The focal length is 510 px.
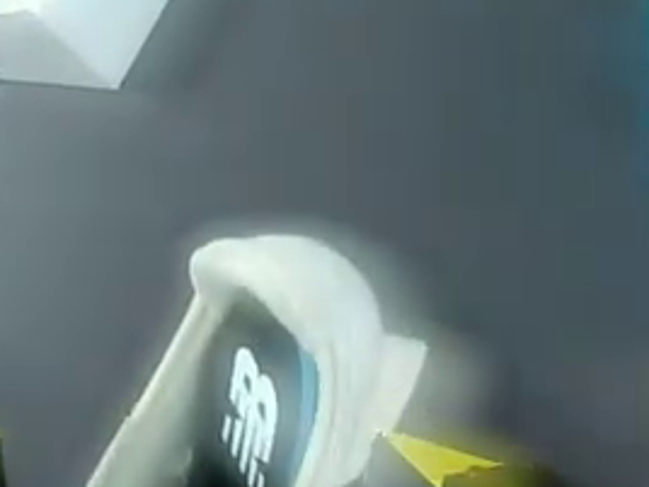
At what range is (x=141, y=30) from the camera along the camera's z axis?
36.6 cm

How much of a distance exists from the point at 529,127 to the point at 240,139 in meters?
0.174

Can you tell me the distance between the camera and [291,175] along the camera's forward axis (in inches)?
11.58

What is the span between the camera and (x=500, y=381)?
0.747ft

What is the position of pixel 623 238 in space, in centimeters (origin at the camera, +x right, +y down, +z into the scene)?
(15.6, -0.3, 23.1)

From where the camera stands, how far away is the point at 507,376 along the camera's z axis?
22.8 cm

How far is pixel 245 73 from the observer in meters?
0.330

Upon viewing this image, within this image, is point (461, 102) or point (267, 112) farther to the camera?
point (267, 112)

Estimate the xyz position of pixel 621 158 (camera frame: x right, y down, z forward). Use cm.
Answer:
(16.5, -4.5, 24.2)

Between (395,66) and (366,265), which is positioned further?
(395,66)

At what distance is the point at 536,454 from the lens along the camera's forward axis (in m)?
0.212

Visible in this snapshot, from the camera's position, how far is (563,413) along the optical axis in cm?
21.4

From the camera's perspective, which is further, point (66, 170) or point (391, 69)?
point (66, 170)

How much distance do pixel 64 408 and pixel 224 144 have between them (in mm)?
200

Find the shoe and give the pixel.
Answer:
(270,391)

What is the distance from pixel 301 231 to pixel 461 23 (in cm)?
16.7

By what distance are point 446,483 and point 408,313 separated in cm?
17.6

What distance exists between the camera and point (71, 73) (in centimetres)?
35.7
